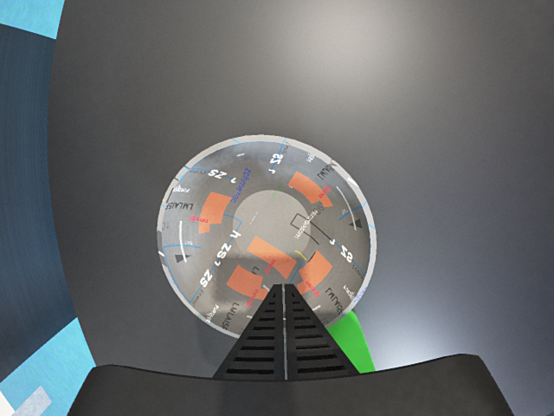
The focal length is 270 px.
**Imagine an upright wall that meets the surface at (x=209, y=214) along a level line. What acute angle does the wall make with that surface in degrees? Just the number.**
41

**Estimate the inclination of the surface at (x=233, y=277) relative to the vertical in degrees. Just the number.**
41

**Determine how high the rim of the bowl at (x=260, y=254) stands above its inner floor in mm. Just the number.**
42

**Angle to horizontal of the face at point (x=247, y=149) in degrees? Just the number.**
66

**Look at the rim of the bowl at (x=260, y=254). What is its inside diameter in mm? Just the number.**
108

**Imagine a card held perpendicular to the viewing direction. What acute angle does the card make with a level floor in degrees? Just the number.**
14

